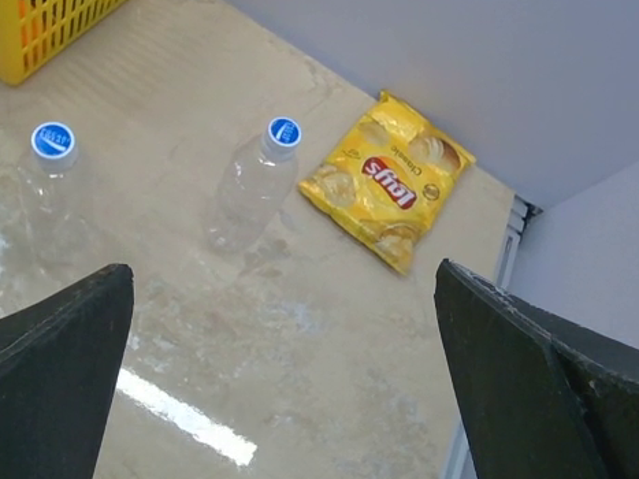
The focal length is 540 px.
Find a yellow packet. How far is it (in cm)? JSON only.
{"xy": [387, 178], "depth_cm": 70.7}
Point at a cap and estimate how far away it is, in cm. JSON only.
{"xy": [52, 140], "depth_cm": 38.2}
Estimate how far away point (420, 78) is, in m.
0.742
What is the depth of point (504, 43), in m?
0.649
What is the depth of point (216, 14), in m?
0.764
